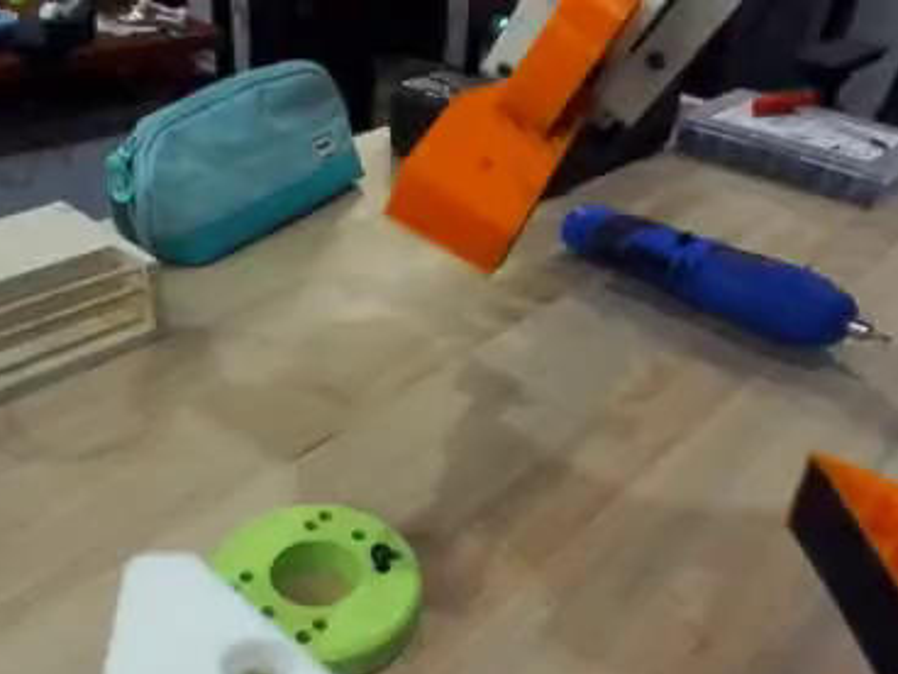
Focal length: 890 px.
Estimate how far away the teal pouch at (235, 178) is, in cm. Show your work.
Physical span ≈ 10.5 cm
Edge pixels: (193, 93), (263, 232)
Apparent span = √((263 - 193)² + (232 - 93)²) = 156 px
Depth = focal length × physical span / apparent span = 890 × 10.5 / 156 = 59.9 cm
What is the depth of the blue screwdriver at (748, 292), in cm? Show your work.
Physical span ≈ 22.1 cm
Edge pixels: (561, 235), (886, 335)
Apparent span = √((886 - 561)² + (335 - 235)²) = 340 px
Depth = focal length × physical span / apparent span = 890 × 22.1 / 340 = 57.9 cm
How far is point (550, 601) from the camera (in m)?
0.388
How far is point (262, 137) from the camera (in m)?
0.650
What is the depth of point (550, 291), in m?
0.613
